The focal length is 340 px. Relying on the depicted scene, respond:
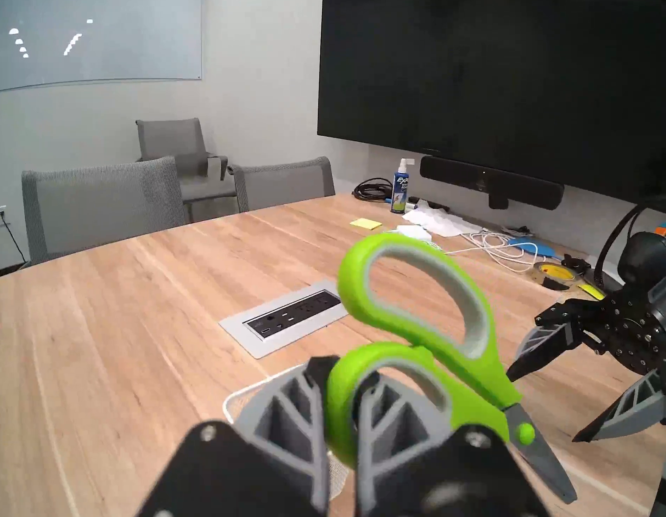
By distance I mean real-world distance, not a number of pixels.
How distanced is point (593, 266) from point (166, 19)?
2757mm

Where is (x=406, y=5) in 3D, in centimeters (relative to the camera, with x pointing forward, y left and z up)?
(107.6, -24.3, 85.4)

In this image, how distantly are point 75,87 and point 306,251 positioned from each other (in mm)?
2128

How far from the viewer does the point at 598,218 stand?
3.060 feet

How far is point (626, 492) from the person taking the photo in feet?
0.968

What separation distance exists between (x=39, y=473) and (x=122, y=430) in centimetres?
10.3

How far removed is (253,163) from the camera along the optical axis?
7.172 feet

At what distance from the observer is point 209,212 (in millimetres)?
2576

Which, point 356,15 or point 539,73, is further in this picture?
point 356,15

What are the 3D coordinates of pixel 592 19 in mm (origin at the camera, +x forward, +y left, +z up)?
(709, -652, 613)

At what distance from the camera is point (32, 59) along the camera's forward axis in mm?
1649

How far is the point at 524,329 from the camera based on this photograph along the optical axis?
592 millimetres

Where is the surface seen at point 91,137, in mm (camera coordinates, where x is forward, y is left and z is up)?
(2064, 1563, 788)

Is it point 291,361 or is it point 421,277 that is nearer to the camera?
point 291,361

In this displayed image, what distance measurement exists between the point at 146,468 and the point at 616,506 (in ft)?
1.665

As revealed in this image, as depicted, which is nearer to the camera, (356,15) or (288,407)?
(288,407)

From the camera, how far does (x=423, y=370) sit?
106 mm

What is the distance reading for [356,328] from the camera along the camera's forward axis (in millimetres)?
570

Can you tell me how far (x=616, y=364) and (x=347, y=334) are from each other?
18.23 inches

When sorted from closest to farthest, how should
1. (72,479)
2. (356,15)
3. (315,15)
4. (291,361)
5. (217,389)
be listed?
(72,479) → (217,389) → (291,361) → (356,15) → (315,15)

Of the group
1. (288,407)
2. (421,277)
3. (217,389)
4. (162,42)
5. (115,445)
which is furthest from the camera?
(162,42)

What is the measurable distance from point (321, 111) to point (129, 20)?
1622mm

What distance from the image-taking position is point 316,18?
1527mm
